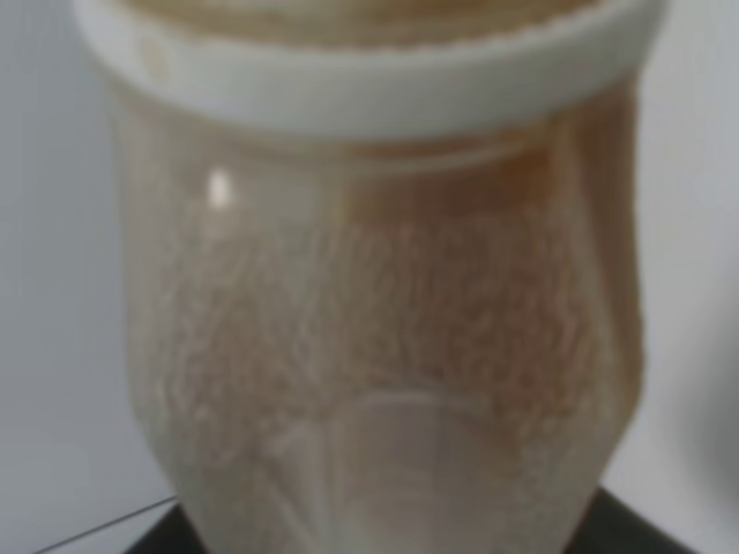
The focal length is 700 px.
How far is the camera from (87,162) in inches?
12.35

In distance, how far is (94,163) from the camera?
0.314 m

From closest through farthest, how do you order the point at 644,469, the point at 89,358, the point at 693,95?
1. the point at 693,95
2. the point at 644,469
3. the point at 89,358

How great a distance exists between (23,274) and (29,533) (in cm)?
16.6

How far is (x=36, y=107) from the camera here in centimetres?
30.1

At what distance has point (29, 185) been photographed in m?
0.311

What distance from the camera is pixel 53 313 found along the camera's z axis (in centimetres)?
33.7

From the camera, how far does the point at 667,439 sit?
0.234 metres

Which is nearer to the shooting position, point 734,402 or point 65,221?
point 734,402

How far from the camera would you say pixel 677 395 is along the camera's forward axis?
0.722 feet

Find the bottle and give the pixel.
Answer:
(381, 345)

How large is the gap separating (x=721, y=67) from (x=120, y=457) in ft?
1.105

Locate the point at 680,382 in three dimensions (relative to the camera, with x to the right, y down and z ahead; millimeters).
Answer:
(95, 34, 216)

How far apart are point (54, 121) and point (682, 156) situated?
0.250 meters

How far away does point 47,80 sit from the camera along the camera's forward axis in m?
0.298

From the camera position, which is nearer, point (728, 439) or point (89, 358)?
point (728, 439)

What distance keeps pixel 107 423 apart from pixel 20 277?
0.090m

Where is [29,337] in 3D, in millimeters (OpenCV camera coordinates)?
(-162, 31, 340)
